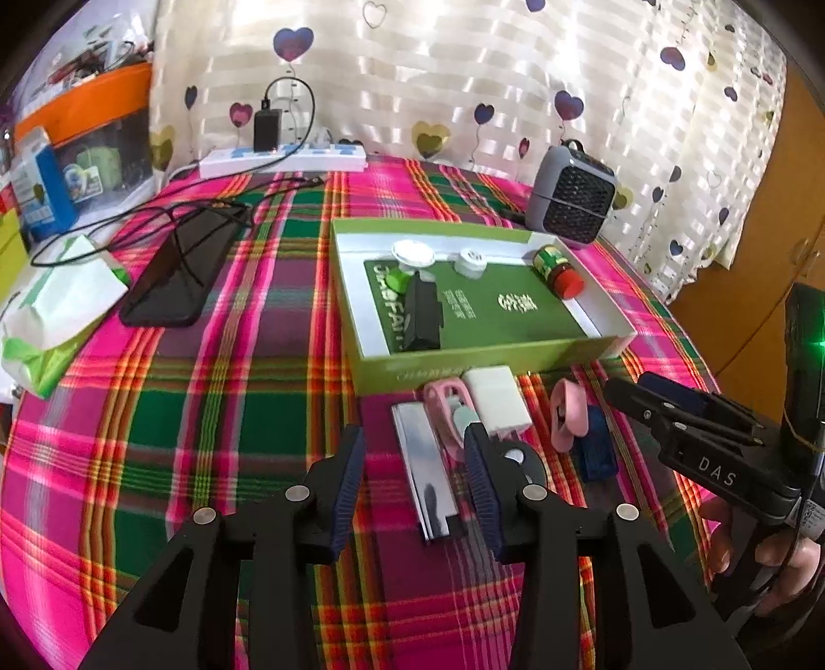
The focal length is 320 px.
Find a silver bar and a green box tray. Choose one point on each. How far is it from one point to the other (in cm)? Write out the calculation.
Silver bar: pixel (426, 476), depth ≈ 14.9 cm
Green box tray: pixel (516, 355), depth ≈ 19.0 cm
Offset in the image plane ≈ 8.3 cm
Depth offset = 19.0 − 14.9 = 4.1 cm
Straight-line distance = √(offset in the image plane² + depth offset²) = √(8.3² + 4.1²) = 9.3 cm
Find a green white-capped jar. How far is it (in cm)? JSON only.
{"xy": [408, 257], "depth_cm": 22.0}
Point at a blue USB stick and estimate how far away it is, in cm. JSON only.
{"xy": [596, 448], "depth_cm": 17.2}
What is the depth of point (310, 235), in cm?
27.1
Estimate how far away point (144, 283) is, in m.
0.185
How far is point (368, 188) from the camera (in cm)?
37.4
